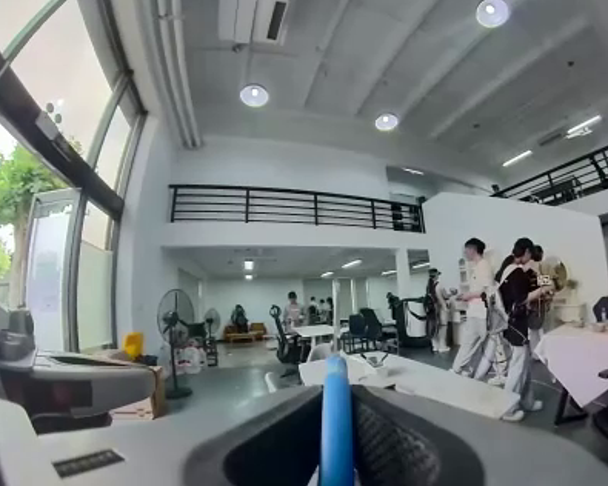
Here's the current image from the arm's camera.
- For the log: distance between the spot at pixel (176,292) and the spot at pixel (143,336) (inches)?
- ~40.3 inches
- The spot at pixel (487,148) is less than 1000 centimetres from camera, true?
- Yep
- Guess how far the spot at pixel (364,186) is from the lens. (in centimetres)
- ~547.5 centimetres
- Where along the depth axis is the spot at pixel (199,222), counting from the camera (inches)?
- ~173.7 inches
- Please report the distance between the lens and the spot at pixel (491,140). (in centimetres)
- ~537.3 centimetres
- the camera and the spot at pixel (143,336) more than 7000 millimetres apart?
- Nope
